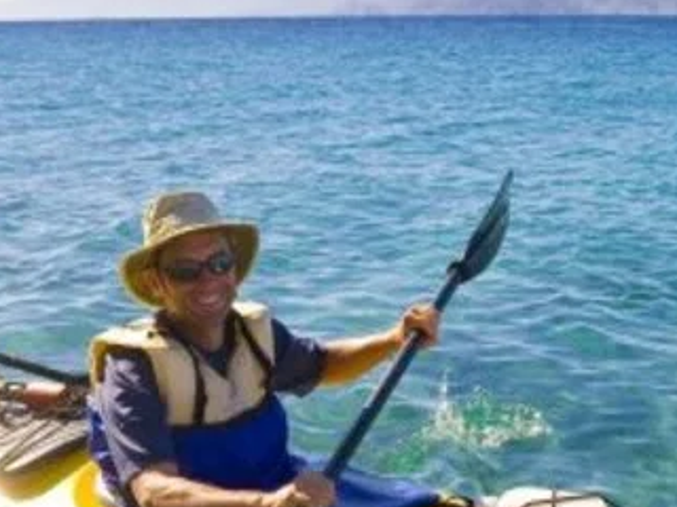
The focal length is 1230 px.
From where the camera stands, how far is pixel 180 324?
4.80 metres

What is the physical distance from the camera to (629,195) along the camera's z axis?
18170 mm

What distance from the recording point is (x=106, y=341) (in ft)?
15.7

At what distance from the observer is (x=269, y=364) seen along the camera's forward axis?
5009 millimetres

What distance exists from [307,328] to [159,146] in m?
15.6

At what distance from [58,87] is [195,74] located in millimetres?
8751

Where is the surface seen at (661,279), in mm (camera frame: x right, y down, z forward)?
(3370, 267, 12611)

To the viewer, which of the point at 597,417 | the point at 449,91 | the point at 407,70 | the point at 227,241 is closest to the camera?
the point at 227,241

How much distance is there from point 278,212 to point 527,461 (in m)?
10.6

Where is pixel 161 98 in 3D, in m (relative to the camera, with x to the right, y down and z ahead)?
(-5.39, -4.76, 40.37)

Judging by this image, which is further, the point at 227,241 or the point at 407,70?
the point at 407,70

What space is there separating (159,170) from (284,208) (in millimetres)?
5136

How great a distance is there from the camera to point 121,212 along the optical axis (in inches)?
701

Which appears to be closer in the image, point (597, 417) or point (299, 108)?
point (597, 417)

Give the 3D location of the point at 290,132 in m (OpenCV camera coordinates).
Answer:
(-1.03, -2.77, 29.50)

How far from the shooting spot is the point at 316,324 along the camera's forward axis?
11.6 metres

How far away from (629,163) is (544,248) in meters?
8.18

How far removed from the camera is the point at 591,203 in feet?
57.6

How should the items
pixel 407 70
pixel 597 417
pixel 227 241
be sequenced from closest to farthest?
pixel 227 241
pixel 597 417
pixel 407 70

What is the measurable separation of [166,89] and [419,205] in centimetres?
2763

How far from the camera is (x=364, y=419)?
5045 mm

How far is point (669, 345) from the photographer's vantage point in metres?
10.1

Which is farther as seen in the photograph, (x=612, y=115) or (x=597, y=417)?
(x=612, y=115)
